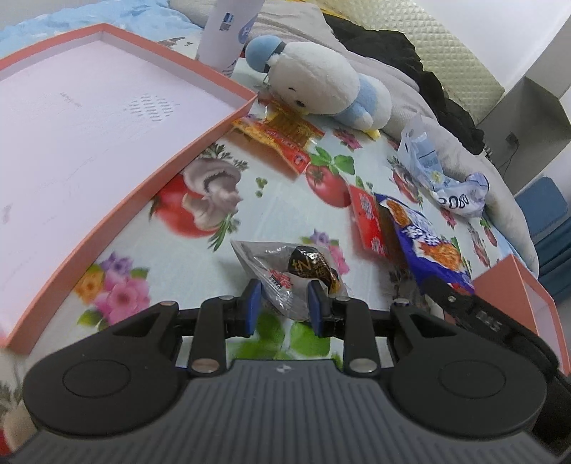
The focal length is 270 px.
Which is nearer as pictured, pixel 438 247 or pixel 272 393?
pixel 272 393

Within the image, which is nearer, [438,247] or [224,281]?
[224,281]

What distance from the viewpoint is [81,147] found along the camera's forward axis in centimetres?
17.8

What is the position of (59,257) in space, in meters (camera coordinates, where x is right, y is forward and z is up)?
(-0.149, 0.127, -0.022)

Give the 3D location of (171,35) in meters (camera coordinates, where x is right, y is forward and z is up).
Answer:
(-0.218, 0.383, 0.362)

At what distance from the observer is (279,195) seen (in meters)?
0.266

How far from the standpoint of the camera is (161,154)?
0.220 meters

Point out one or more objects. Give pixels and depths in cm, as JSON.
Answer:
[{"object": "shallow pink box lid", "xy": [117, 156], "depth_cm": 19.4}]

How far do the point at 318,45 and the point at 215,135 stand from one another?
0.224 metres

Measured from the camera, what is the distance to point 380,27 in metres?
1.303

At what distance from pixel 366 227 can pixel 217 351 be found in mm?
249

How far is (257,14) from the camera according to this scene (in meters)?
0.257

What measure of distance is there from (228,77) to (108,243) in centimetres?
28.6

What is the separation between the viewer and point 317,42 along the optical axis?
48.9 centimetres

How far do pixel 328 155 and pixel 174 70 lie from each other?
0.818 ft

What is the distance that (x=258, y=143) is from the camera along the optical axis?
0.298m

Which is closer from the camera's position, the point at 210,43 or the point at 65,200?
the point at 65,200

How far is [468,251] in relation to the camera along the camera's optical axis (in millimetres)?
438
